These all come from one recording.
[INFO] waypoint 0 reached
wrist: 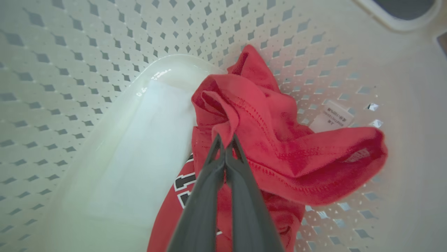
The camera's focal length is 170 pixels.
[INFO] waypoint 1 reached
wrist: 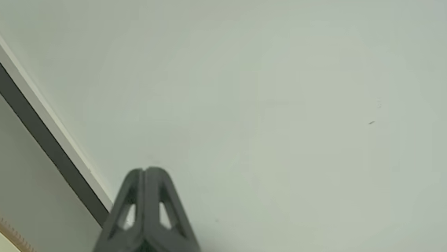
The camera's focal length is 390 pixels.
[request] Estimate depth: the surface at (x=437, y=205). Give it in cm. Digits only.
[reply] 78.0
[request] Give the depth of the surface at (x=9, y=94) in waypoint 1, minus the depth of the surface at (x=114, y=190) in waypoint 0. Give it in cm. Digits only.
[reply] 45.3
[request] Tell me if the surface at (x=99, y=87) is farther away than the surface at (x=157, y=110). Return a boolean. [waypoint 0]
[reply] false
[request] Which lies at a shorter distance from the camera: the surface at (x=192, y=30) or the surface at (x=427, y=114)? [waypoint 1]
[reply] surface at (x=192, y=30)
